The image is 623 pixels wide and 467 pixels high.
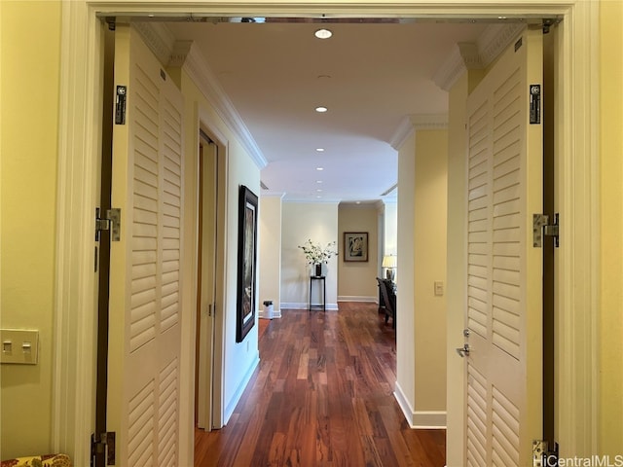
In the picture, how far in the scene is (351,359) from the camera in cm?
493

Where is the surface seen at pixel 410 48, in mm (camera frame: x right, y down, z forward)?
(523, -982, 1979)

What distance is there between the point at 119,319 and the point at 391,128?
2.85m

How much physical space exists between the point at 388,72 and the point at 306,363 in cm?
365

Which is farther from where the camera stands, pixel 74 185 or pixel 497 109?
pixel 497 109

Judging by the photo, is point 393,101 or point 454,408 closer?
point 454,408

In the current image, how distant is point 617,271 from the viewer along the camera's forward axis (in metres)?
1.04

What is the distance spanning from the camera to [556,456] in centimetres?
111

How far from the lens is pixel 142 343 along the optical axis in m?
1.29

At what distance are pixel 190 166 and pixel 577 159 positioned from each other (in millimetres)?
1772

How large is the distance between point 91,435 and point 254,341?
358cm

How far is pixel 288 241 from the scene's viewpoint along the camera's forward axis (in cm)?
890

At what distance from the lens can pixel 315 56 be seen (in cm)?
208

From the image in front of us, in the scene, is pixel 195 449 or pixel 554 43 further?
pixel 195 449

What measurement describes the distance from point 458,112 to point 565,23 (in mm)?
1046

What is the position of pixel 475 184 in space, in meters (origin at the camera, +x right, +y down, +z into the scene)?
(0.72, -0.21, 1.63)

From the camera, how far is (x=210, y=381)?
286 centimetres

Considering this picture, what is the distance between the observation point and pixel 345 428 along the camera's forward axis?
3.01 meters

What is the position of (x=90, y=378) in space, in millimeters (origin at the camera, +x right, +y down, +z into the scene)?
(-654, 430, 1104)

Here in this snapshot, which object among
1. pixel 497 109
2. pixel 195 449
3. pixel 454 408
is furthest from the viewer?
pixel 195 449

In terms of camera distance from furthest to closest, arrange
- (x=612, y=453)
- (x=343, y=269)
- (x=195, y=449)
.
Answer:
(x=343, y=269), (x=195, y=449), (x=612, y=453)

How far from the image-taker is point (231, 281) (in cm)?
323

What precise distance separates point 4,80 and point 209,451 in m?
2.53
